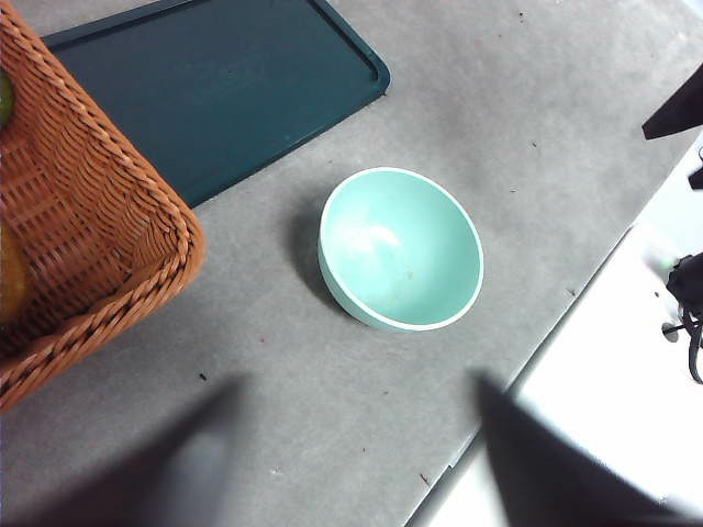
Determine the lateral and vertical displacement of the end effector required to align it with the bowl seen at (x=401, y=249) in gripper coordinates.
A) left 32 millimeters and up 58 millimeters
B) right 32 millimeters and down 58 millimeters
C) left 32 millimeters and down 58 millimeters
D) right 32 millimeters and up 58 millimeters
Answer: B
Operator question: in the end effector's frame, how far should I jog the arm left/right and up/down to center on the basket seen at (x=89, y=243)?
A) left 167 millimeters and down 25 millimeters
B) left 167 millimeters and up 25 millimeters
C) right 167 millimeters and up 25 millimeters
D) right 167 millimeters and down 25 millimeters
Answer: A
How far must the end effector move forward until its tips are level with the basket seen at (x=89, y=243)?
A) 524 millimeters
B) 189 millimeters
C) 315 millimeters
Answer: B
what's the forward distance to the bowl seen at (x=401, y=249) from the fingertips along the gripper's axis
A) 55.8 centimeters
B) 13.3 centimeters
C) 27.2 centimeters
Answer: C
